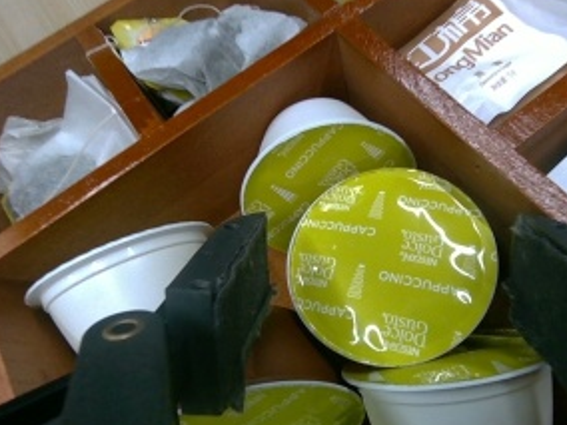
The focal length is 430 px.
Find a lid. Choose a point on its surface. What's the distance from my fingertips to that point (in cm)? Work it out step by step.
Where the fingertips would meet: at (384, 246), depth: about 11.2 cm
Lid: at (394, 256), depth: about 10.8 cm
Ahead = object depth - fingertip depth = 10.8 - 11.2 = -0.4 cm
Right of the fingertips: about 0.2 cm
Down from the fingertips: about 0.2 cm
Distance = sqrt(ahead^2 + right^2 + down^2) = sqrt((-0.4)^2 + 0.2^2 + 0.2^2) = 0.5 cm
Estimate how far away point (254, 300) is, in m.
0.086
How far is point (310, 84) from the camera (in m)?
0.135
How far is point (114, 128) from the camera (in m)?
0.133
